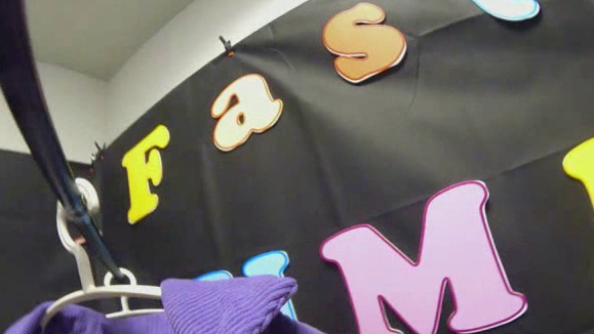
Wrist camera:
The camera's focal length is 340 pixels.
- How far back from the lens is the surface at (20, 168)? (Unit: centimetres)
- It's about 113.2 cm away.
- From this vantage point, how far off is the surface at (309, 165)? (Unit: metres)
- Looks like 0.687 m.
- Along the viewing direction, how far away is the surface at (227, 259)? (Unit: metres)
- I'd estimate 0.711 m.
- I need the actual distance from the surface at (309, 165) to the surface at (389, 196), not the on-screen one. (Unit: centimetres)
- It comes to 18.9 cm.
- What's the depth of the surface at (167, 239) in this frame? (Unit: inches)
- The surface at (167, 239) sits about 32.9 in away.
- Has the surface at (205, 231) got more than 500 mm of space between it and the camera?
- Yep.
